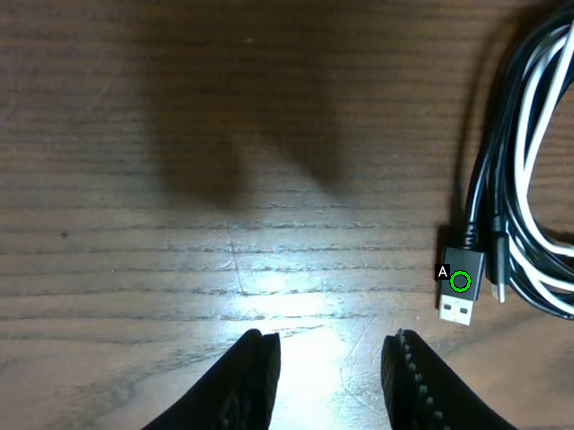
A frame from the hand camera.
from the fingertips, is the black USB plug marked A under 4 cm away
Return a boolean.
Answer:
False
